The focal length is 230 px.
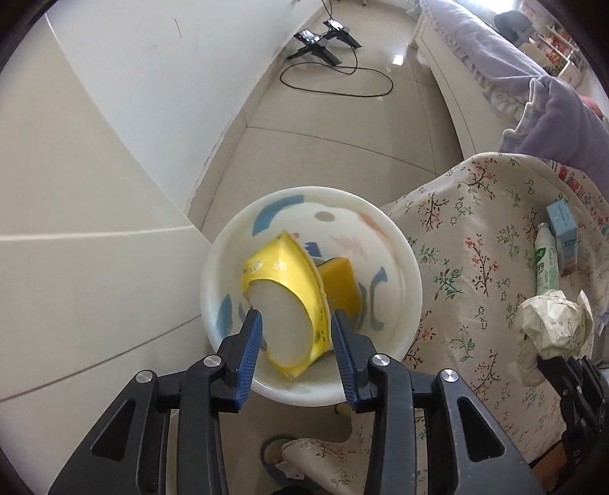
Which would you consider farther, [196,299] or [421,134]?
[421,134]

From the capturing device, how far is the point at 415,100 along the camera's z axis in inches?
26.61

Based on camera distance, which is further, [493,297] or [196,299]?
[196,299]

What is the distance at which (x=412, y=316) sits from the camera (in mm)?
168

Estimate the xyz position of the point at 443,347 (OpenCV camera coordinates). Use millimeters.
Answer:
(123, 76, 159)

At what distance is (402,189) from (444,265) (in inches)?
16.89

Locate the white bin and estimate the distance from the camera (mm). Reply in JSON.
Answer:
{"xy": [225, 243], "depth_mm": 188}

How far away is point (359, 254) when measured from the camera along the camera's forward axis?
0.248m

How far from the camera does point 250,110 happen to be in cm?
56.8

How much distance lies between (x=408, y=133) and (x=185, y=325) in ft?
2.571

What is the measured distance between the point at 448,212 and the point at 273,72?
0.764 m

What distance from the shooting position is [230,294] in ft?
0.728

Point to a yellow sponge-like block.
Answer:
(338, 284)

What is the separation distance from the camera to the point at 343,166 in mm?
561

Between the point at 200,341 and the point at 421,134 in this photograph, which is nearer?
the point at 200,341

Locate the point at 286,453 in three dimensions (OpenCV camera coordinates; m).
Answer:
(-0.016, 0.285, 0.249)

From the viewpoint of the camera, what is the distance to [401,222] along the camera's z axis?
0.286m

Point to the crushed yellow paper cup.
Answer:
[283,300]

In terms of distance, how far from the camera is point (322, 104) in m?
0.622

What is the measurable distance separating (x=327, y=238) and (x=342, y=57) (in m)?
0.973
